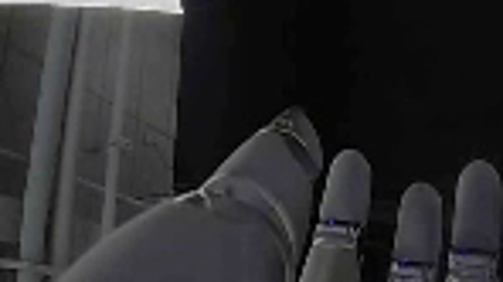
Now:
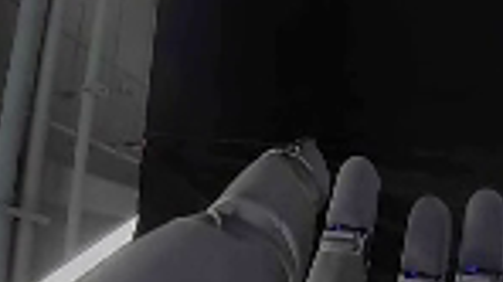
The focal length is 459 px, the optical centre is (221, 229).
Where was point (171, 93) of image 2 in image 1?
[199, 144]
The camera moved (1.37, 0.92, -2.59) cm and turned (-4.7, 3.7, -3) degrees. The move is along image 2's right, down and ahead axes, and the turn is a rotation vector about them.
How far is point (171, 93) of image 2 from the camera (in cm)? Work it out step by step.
In image 1: (199, 144)
Lens distortion: too large to triangulate
Depth by eye ≈ 160.9 cm
